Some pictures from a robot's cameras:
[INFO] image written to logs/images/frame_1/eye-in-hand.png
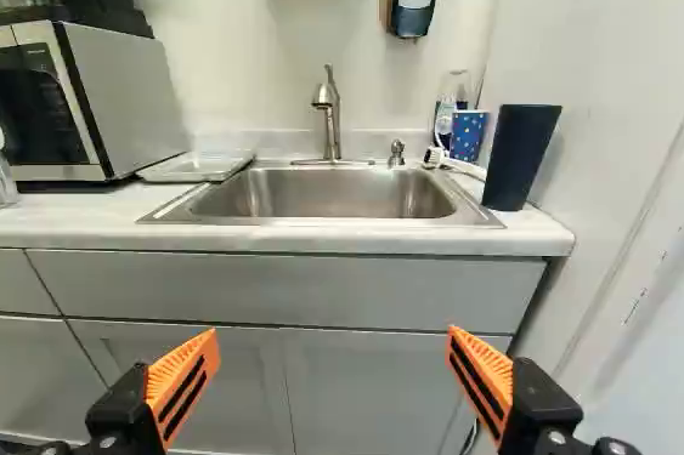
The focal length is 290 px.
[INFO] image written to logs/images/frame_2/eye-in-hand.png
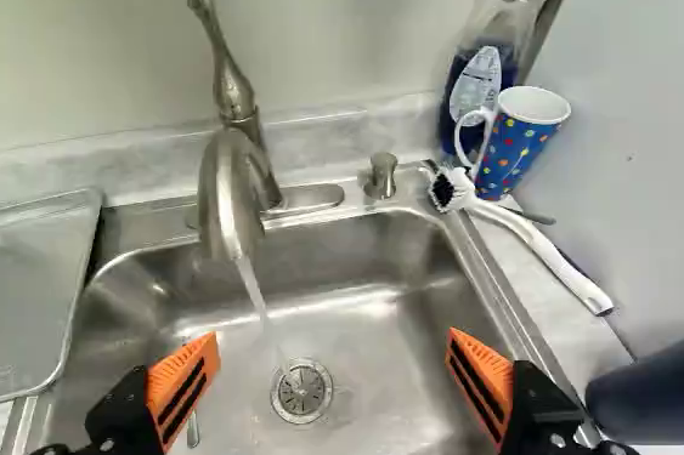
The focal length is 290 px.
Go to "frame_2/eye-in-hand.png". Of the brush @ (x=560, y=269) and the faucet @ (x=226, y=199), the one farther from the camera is the brush.
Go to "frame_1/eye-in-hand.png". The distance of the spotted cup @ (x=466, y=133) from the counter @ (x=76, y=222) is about 0.90 meters.
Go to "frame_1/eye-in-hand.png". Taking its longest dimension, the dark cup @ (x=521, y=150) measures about 0.17 meters.
